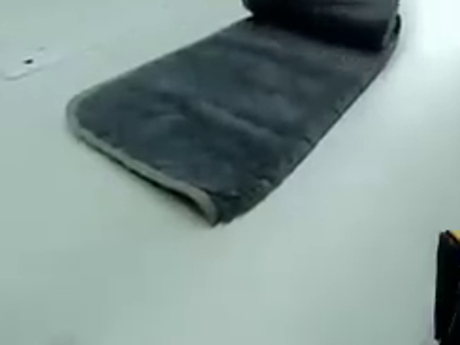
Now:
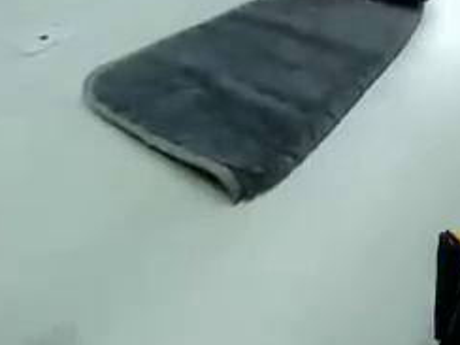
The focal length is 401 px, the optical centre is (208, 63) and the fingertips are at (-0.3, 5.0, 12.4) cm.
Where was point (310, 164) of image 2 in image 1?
[287, 187]
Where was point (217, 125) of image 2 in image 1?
[195, 151]
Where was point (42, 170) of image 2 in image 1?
[28, 192]
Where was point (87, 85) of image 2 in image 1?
[70, 110]
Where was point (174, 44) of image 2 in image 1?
[153, 69]
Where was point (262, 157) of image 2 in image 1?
[239, 181]
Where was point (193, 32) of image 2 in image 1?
[171, 58]
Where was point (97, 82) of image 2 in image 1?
[79, 106]
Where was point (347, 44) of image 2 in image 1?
[324, 67]
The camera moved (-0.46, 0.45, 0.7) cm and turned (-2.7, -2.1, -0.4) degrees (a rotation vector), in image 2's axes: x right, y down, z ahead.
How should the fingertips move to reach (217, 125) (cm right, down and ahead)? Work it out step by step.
In image 1: (195, 151)
Lens distortion: small
Without the rotation = (195, 151) rotated by (2.7, 2.1, 0.4) degrees = (209, 131)
Parallax in x = 209 - 217 = -8 px, too small to triangulate
Estimated depth ~ 24.8 cm
Right of the camera = (x - centre x) * depth / focal length = (217 - 208) * 24.8 / 401 = 0.6 cm
Down from the camera = (y - centre y) * depth / focal length = (125 - 63) * 24.8 / 401 = 3.8 cm
From the fingertips = (right, down, depth) - fingertips = (0.6, 3.8, 24.8) - (-0.3, 5.0, 12.4) = (0.9, -1.2, 12.4) cm
Would the fingertips close on that exact spot? no
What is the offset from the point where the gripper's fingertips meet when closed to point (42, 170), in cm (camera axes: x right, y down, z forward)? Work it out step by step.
In image 1: (28, 192)
Lens distortion: too large to triangulate
Estimated depth ~ 21.8 cm
Right of the camera ~ -9.9 cm
Down from the camera ~ 6.4 cm
From the fingertips = (right, down, depth) - fingertips = (-9.9, 6.4, 21.8) - (-0.3, 5.0, 12.4) = (-9.6, 1.4, 9.4) cm
Would the fingertips close on that exact spot? no
